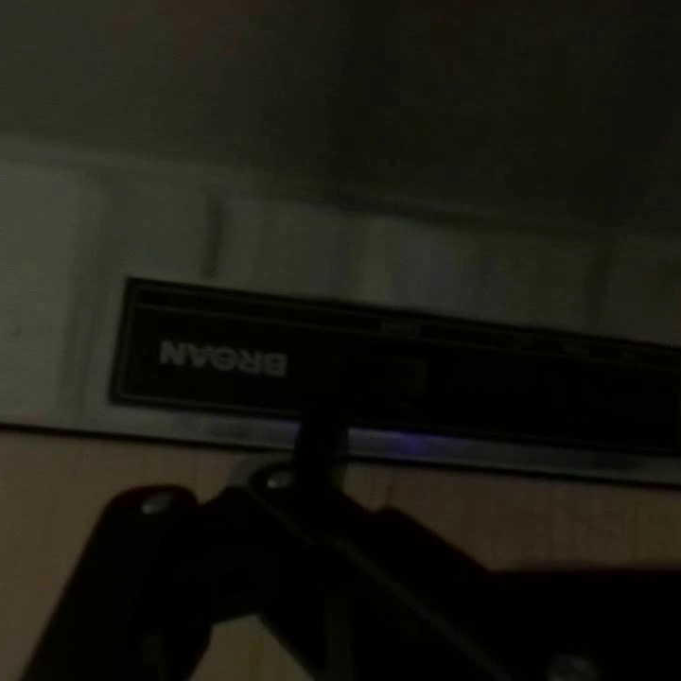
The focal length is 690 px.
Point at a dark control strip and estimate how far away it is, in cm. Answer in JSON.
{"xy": [619, 396], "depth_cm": 18.1}
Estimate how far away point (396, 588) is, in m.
0.08
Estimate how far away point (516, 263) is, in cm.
18.0
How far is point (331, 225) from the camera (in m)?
0.17
